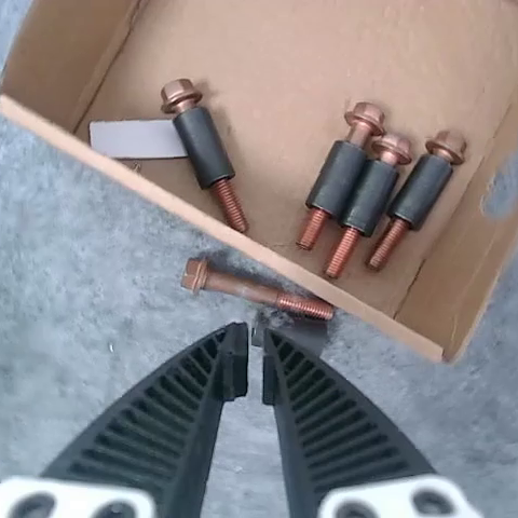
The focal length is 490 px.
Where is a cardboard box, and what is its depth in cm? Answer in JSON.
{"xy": [288, 64], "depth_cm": 24.2}
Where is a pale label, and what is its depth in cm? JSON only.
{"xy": [131, 138], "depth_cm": 23.3}
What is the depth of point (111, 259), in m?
0.235
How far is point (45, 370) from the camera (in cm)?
23.2
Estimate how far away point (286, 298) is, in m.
0.233
